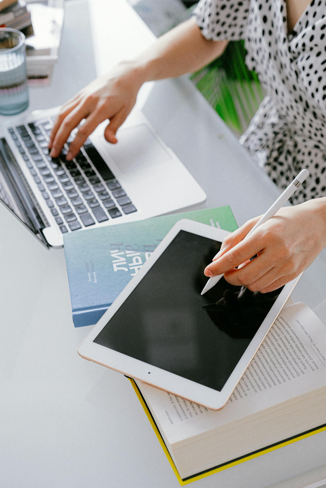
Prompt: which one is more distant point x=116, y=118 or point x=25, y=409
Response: Point x=116, y=118.

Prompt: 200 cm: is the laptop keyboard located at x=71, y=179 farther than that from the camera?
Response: No.

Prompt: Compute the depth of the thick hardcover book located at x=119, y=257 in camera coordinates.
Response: 71.7 cm.

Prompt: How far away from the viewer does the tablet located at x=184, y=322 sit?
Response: 64.9 cm.

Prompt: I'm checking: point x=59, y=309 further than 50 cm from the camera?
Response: Yes.

